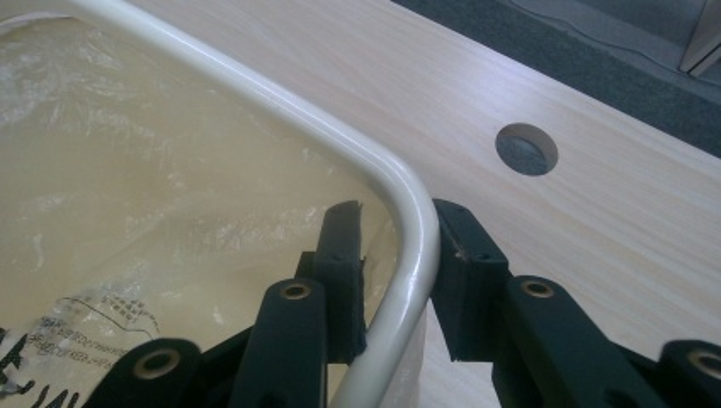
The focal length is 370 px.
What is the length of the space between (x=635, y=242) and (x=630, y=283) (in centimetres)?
3.2

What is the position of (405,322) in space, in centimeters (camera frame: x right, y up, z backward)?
(0.9, -2.4, -7.6)

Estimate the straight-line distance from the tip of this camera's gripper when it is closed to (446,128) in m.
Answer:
0.20

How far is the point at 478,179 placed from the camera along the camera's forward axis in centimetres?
27.5

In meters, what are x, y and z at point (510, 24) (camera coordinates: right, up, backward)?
(0.535, 0.636, -1.302)

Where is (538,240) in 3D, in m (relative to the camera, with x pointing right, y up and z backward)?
(0.124, -0.025, -0.256)

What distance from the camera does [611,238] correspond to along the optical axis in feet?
0.85

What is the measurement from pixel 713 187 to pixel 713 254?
58 mm

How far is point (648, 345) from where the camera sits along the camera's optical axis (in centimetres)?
22.9

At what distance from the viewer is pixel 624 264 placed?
0.825 feet

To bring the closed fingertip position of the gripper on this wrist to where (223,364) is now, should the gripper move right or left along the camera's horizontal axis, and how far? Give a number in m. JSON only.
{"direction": "left", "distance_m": 0.031}

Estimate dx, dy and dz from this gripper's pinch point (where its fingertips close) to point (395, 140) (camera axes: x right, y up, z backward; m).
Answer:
(0.018, 0.056, -0.174)

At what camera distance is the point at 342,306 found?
0.232 ft

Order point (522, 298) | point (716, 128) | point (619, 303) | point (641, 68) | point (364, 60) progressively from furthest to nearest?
point (641, 68)
point (716, 128)
point (364, 60)
point (619, 303)
point (522, 298)

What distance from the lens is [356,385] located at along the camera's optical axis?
0.07 meters

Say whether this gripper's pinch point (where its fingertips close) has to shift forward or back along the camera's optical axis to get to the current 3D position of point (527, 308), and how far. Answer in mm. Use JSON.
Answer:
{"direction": "back", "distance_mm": 50}

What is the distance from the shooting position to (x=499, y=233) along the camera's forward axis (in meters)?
0.26

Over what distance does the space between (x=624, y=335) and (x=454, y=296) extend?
0.732ft

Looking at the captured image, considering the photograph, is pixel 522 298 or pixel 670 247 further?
pixel 670 247

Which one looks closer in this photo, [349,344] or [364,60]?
[349,344]

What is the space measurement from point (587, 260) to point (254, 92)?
0.814ft

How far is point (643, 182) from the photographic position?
28.1cm

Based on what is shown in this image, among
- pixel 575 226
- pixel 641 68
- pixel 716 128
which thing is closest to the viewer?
pixel 575 226

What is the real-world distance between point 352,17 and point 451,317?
13.12 inches

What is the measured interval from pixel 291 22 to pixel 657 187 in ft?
1.09

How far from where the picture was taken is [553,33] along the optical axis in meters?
1.30

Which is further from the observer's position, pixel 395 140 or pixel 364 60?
pixel 364 60
